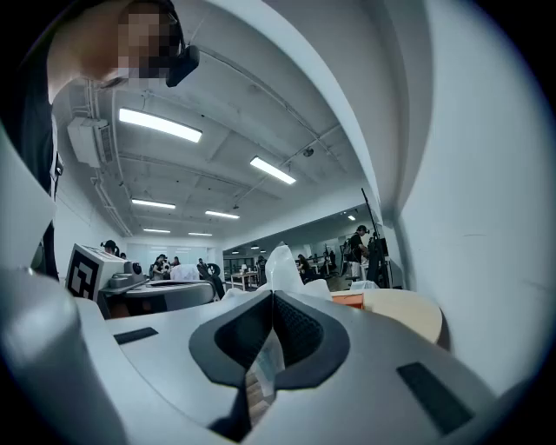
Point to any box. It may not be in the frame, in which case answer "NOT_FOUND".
x=347, y=298
